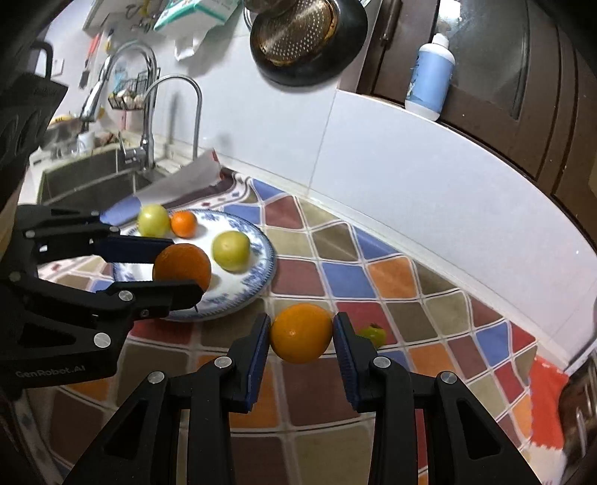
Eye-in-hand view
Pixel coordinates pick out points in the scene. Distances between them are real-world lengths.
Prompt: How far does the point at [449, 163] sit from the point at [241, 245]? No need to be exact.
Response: Roughly 305 mm.

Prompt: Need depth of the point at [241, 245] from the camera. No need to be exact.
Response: Approximately 259 mm.

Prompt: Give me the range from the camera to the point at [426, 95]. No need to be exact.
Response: Approximately 236 mm.

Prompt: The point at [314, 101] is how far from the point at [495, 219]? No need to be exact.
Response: That's roughly 345 mm.

